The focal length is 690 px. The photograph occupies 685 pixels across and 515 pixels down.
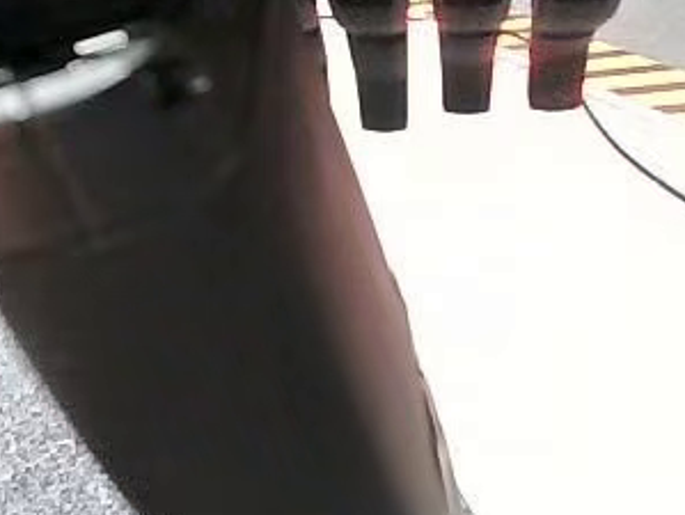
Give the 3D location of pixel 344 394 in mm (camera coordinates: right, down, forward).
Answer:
(0, 14, 75)

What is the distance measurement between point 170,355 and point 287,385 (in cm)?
1.2

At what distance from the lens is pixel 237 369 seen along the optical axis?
0.219 feet

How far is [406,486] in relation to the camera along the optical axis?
0.288 ft

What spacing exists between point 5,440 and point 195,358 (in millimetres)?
510

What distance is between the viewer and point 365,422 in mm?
79

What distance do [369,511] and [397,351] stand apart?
19mm

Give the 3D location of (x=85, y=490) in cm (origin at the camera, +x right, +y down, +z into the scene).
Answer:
(-15.7, 14.1, 46.0)

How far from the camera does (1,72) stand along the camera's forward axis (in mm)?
62

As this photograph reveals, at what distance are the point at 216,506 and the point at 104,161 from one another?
4.1 centimetres

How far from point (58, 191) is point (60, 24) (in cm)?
1.6

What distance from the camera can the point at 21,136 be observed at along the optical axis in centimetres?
5.2

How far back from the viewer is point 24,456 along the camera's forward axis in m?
0.497

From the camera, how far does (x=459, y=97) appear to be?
150 mm

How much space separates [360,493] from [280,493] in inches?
0.39

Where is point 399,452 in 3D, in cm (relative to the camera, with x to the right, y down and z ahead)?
(0.7, 2.3, 8.5)

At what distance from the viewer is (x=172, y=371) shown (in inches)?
2.56

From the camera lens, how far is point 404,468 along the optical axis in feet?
0.284
